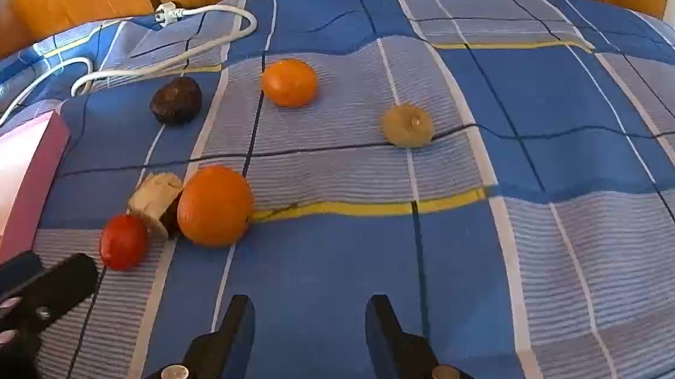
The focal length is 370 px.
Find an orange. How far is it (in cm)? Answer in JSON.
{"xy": [216, 203], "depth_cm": 16.2}
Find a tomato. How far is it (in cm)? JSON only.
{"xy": [123, 241], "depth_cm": 17.0}
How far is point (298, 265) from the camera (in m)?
0.17
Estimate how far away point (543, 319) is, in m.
0.12
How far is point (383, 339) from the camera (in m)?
0.09
